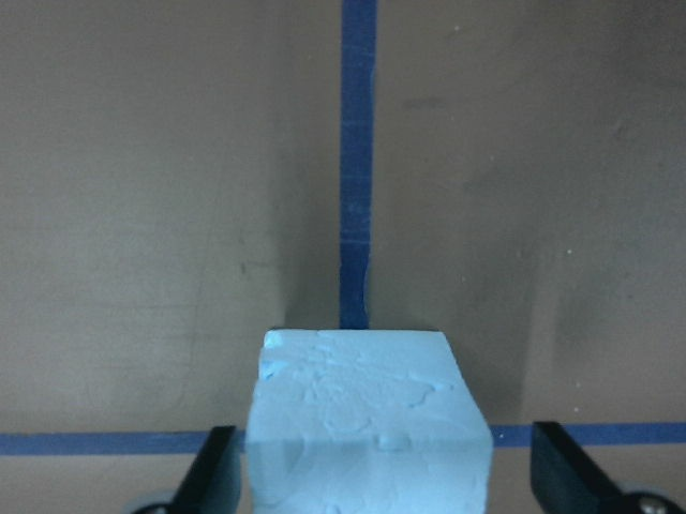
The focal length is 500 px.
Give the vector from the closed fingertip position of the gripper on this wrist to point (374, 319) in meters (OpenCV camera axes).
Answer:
(-0.002, -0.036, 0.010)

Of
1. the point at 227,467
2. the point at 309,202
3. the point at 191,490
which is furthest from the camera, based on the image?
the point at 309,202

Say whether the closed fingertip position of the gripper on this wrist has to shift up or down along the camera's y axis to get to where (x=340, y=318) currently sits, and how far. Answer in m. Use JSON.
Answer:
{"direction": "up", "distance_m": 0.037}

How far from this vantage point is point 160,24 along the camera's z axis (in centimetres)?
13.9

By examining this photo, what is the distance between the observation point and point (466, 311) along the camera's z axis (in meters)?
0.170

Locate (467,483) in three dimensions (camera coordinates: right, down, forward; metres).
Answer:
(0.030, 0.055, 0.120)

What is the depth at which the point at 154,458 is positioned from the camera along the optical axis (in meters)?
0.185

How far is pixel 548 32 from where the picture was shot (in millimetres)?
143

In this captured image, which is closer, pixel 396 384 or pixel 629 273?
pixel 396 384

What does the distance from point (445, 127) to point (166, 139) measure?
0.084m

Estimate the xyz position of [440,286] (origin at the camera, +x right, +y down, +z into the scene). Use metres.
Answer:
(0.032, 0.010, 0.167)

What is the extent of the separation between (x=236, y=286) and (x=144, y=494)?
9.4 centimetres

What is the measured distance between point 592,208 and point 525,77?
4.7cm

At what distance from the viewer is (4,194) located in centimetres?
15.2

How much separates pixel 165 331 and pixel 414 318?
0.084 m

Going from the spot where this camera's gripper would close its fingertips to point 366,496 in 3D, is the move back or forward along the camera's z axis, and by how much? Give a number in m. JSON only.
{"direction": "back", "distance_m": 0.040}

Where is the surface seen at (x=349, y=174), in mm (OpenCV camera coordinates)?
(1, -26, 154)

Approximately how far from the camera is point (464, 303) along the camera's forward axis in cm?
16.9

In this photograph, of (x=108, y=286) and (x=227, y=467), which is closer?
(x=227, y=467)

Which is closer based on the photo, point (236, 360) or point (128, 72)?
point (128, 72)

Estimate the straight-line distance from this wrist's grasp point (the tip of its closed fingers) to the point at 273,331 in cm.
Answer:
4.9

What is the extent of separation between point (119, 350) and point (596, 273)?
164 millimetres

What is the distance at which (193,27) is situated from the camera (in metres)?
0.140

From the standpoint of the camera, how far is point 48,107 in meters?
0.145

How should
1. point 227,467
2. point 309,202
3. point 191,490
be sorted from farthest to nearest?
point 309,202 > point 227,467 > point 191,490

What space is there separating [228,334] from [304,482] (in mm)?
65

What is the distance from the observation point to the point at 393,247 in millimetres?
162
